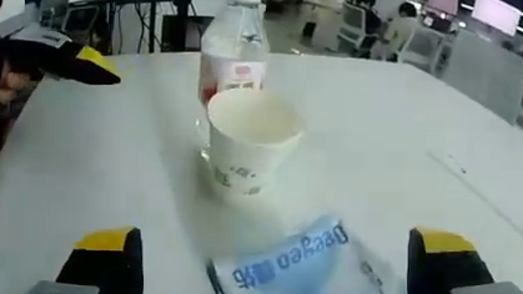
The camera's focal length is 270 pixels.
- If the bottle at 236,49 tows the wipes pack behind it, which way is the pair heading in the image, right or left?
= left
- Quick one: tapping the bottle at 236,49 to move it nearer the wipes pack. left or right side, as seen in the image?
= left
- Which of the cup or the wipes pack leaves more empty space between itself and the top of the image?
= the wipes pack
